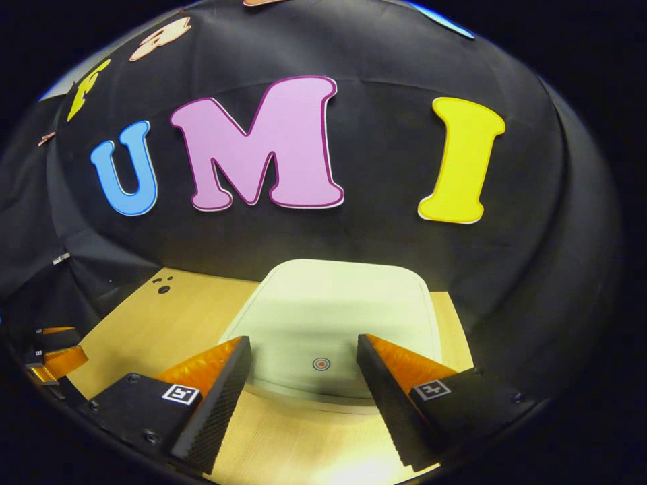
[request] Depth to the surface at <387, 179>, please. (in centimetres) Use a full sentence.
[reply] The z-distance from the camera to the surface at <387, 179> is 35.4cm.
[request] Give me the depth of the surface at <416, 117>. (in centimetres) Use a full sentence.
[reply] From the viewpoint of this photo, the surface at <416, 117> is 27.2cm away.
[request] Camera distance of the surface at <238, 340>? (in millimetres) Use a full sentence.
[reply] From where the picture was taken, the surface at <238, 340> is about 129mm away.
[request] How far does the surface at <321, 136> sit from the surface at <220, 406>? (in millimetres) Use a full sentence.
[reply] In the real scene, the surface at <220, 406> and the surface at <321, 136> are separated by 386mm, point to point.
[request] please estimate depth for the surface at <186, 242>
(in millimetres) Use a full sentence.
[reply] The surface at <186, 242> is at a depth of 544mm.
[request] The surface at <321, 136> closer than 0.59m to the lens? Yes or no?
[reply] Yes
